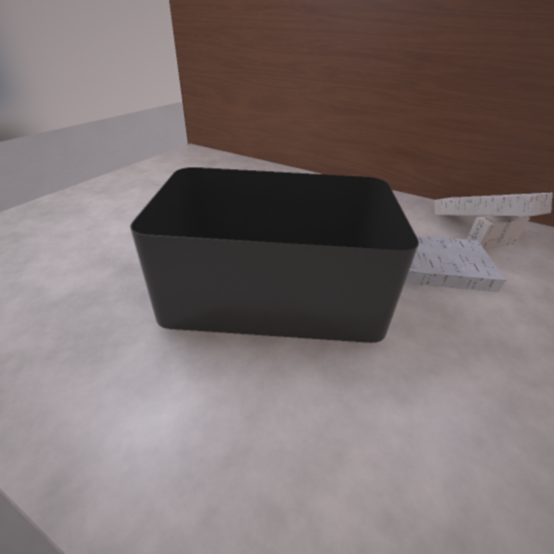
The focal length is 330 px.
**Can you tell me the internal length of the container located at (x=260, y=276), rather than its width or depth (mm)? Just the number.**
350

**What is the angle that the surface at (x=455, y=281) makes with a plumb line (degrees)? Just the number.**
0

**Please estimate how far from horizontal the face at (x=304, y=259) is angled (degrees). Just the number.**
90

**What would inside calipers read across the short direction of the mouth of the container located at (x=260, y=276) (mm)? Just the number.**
225

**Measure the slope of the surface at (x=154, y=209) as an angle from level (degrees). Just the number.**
90

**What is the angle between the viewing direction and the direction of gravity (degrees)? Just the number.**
52

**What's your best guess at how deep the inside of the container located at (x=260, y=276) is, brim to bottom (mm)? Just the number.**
159

